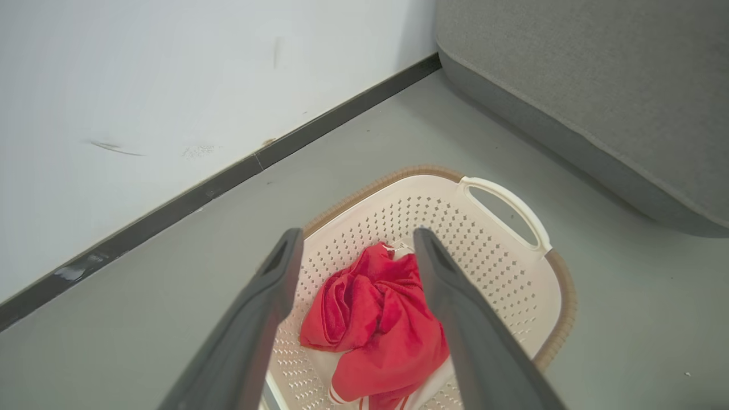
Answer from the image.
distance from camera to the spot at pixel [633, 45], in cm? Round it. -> 28
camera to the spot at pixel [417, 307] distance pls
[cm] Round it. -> 30
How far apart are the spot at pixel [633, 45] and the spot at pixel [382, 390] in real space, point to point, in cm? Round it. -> 44
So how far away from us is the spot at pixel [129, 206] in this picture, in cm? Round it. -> 41
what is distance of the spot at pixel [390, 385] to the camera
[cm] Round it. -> 27
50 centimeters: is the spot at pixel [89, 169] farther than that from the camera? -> No
